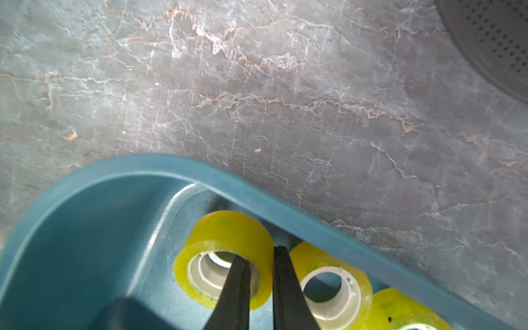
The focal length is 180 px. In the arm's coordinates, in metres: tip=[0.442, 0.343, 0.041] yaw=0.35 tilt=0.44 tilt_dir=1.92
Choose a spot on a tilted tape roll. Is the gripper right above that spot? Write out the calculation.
Tilted tape roll: pixel (228, 228)
Going straight down, the gripper lands at: (261, 265)
Offset right in the image ≈ -0.016 m
Offset up in the image ≈ 0.022 m
Image right, in the arm's axes = (cos(yaw), sin(yaw)) = (cos(0.35), sin(0.35)) = (0.939, 0.343)
Image up, in the arm's axes = (-sin(yaw), cos(yaw)) = (-0.343, 0.939)
Move = offset right × image right + offset up × image up = -0.016 × (0.939, 0.343) + 0.022 × (-0.343, 0.939) = (-0.023, 0.015) m
New position = tip + move = (0.442, 0.343) + (-0.023, 0.015) = (0.419, 0.358) m
Distance to move = √((-0.023)² + 0.015²) = 0.027 m
Lined up (within 0.02 m)? 0.027 ≥ 0.02, so no
